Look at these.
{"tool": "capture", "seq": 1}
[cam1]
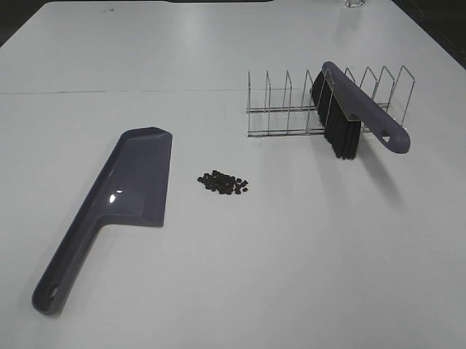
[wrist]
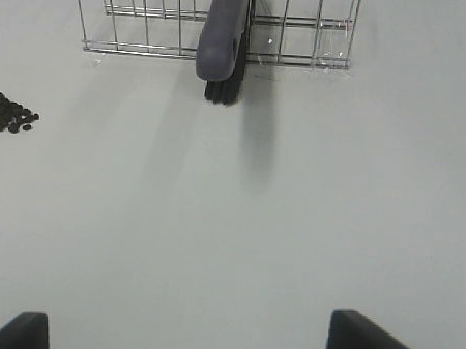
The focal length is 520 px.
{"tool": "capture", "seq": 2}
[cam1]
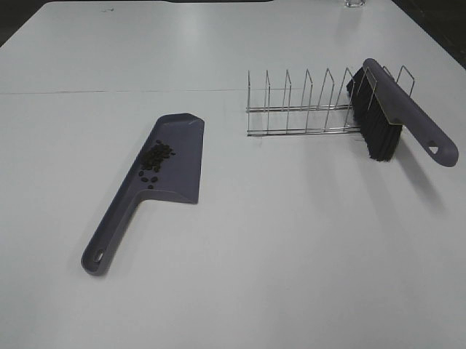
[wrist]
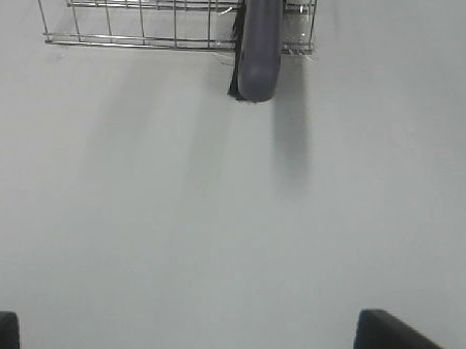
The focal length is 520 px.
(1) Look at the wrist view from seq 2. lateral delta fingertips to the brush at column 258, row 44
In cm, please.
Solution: 5.5 centimeters right.
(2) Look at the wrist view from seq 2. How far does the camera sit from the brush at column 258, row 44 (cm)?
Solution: ~35.3 centimeters.
